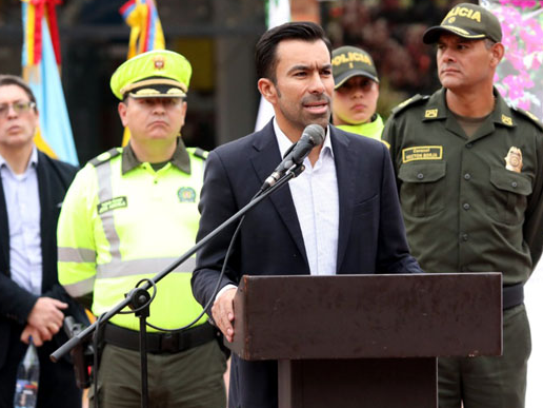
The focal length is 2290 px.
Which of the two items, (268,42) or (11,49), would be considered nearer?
(268,42)

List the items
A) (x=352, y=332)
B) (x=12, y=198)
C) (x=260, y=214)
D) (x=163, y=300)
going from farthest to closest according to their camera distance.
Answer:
(x=12, y=198) > (x=163, y=300) > (x=260, y=214) > (x=352, y=332)

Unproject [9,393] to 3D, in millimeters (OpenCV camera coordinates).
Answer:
(-1305, 946, 11475)

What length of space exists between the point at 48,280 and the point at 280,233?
4273mm

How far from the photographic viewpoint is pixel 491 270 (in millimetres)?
9807

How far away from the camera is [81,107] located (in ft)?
96.8

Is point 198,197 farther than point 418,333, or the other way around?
point 198,197

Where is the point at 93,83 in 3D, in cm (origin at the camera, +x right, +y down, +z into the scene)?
(-228, -153, 2933)

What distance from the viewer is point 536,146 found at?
33.8ft

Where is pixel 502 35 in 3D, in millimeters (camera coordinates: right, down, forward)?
(1119, -816, 11076)

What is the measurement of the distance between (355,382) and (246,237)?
911 mm

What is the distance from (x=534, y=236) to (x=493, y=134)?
2.15 ft

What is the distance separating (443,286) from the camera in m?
6.42

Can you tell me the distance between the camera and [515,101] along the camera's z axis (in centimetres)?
1199

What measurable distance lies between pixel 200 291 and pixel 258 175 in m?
0.48

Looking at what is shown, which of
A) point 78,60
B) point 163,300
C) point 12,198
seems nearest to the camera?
point 163,300

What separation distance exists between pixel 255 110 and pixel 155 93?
67.1 ft

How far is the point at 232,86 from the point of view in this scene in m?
30.7

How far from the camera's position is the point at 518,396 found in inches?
389

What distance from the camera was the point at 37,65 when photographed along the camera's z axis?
16.7 meters

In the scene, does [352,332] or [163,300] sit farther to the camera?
[163,300]

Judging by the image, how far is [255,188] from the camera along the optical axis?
759 centimetres

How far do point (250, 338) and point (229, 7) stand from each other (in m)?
23.2
